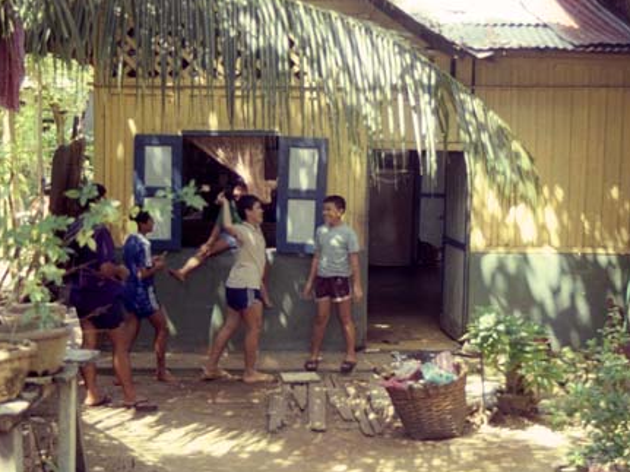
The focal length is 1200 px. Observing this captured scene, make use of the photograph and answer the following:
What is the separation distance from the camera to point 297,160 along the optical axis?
11.2 m

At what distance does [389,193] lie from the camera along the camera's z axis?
1696cm

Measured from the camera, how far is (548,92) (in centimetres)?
1127

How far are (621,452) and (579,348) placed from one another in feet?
17.8

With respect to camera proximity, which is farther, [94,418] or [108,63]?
[94,418]

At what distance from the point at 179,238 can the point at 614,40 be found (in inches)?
174

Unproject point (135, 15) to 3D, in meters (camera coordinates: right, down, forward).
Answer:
(-0.95, -1.17, 6.40)

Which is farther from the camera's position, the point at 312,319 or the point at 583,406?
the point at 312,319

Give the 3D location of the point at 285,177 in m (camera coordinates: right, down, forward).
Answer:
(-0.27, -0.55, 11.21)

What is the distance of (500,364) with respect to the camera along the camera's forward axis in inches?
368

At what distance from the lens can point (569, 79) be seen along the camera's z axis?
1126 centimetres

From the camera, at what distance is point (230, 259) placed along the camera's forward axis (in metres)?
11.3

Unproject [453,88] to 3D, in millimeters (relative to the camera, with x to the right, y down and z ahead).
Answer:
(782, -831, 6728)

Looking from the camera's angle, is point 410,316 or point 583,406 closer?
point 583,406

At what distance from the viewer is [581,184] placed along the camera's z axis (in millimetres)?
11383

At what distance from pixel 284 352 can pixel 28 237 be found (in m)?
6.29

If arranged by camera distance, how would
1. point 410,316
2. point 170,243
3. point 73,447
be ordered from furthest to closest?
1. point 410,316
2. point 170,243
3. point 73,447

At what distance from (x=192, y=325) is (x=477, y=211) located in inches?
115

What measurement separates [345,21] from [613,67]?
5203 mm

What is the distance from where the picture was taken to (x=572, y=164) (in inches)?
447

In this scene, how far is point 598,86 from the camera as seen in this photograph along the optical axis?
1126 cm

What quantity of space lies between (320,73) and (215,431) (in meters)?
3.70

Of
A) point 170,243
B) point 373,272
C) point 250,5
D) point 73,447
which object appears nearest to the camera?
point 73,447
